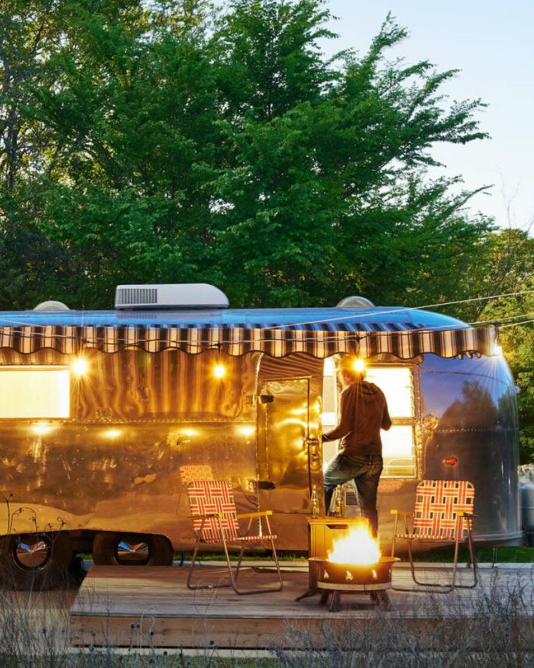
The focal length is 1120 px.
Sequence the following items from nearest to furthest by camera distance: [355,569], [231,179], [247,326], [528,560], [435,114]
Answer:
[355,569], [247,326], [528,560], [231,179], [435,114]

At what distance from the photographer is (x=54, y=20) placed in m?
26.3

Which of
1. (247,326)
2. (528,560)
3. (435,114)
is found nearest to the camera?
(247,326)

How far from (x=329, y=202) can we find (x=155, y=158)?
3293 mm

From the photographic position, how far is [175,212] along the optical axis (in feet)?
66.1

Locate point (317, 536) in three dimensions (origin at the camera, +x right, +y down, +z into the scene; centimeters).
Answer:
(38, 152, 838)

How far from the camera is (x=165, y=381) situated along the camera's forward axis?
1029 cm

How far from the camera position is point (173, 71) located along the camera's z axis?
66.0 ft

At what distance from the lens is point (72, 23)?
24.6 meters

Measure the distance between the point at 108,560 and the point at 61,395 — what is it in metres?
1.62

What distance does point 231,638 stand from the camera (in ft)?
24.8

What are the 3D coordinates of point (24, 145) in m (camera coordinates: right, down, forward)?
(-5.68, -4.41, 26.35)

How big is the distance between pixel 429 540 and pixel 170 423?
2.58m

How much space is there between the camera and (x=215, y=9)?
26629 mm

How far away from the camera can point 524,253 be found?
36004 millimetres

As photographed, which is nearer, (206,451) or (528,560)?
(206,451)

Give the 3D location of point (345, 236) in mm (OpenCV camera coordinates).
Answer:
(1403, -1736, 19956)

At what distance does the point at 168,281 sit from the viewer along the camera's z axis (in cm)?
1922

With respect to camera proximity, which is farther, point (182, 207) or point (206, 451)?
point (182, 207)

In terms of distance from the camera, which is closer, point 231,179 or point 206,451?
point 206,451

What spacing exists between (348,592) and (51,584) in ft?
11.8

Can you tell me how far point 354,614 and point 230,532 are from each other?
6.17 feet

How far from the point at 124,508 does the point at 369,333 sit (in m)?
2.83
